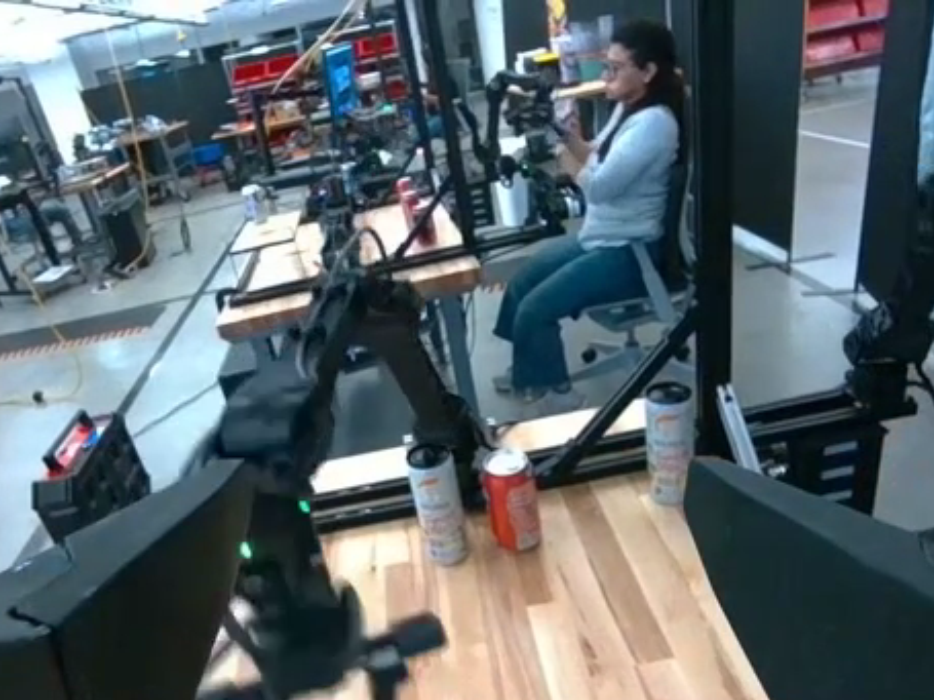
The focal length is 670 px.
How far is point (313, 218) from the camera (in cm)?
250.1
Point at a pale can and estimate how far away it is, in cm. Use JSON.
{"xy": [434, 479], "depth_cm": 79.8}
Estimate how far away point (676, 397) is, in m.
0.81
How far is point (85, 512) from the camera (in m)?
2.23
